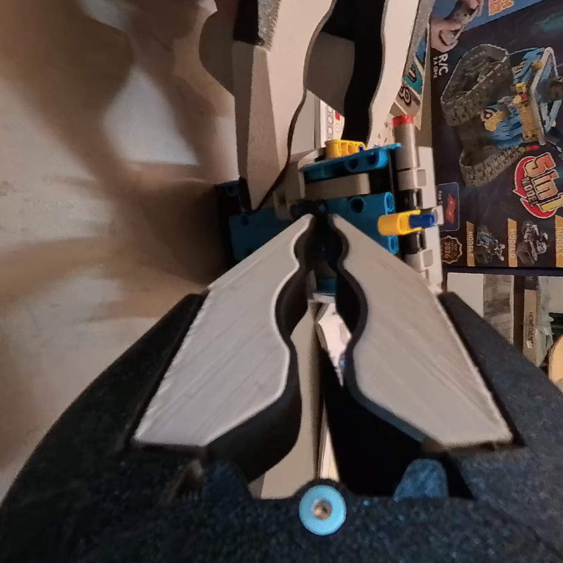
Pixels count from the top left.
- more remote of the point at x=55, y=380 and the point at x=181, y=203: the point at x=181, y=203
- deeper of the point at x=392, y=223 and the point at x=199, y=232: the point at x=199, y=232
- the point at x=549, y=516 / the point at x=199, y=232 distance: 0.184 metres
